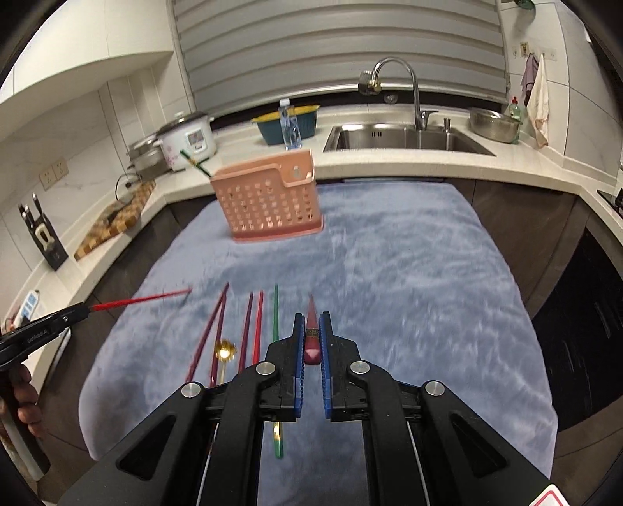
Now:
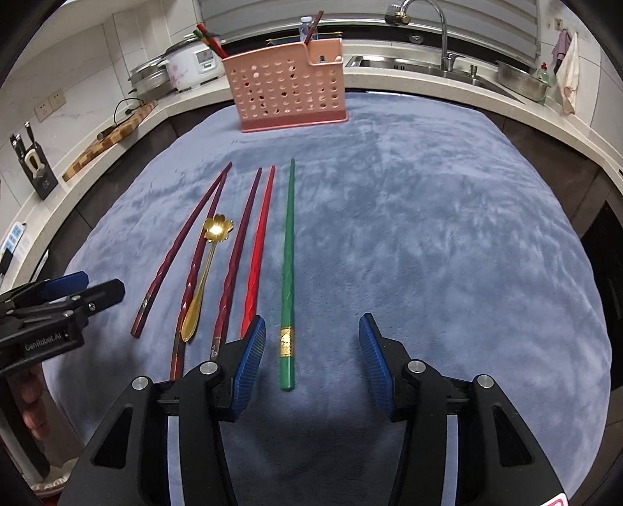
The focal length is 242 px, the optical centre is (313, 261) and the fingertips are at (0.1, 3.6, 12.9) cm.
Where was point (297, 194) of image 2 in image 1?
[280, 321]
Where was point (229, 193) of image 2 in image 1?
[229, 316]
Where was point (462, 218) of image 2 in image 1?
[405, 333]
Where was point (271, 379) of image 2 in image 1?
[269, 451]
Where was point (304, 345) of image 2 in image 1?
[288, 433]
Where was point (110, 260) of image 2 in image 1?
[141, 361]
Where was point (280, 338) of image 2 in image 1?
[273, 429]
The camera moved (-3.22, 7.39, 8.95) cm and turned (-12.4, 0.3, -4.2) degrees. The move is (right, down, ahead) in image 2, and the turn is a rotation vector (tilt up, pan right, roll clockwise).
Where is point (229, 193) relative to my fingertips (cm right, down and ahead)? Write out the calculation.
Same point in image 1: (229, 316)
Lens distortion: too large to triangulate
Depth by eye: about 25.0 cm
Right of the camera: about -9.3 cm
Down from the camera: about -7.6 cm
Offset = (right, down, depth) - fingertips = (-9.3, -7.6, 25.0) - (0.1, 3.6, 12.9) = (-9.4, -11.2, 12.1) cm
Between the fingers? no
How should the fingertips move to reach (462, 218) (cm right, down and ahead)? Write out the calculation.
Same point in image 1: (405, 333)
Lens distortion: too large to triangulate
Depth by eye: about 18.5 cm
Right of the camera: about 13.4 cm
Down from the camera: about -3.9 cm
Offset = (right, down, depth) - fingertips = (13.4, -3.9, 18.5) - (0.1, 3.6, 12.9) = (13.3, -7.5, 5.6) cm
Between the fingers? no
